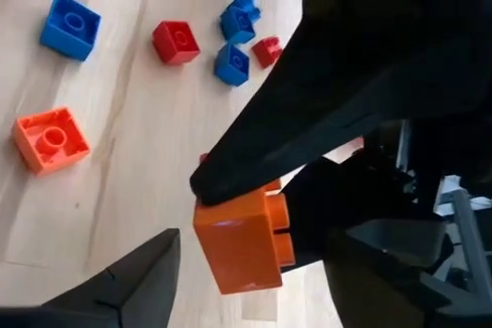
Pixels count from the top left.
the red block at (174, 40) span across	4 cm
the small orange block at (47, 134) width estimate	4 cm
distance from the blue block at (69, 33) to the blue cube at (236, 24)	20 cm
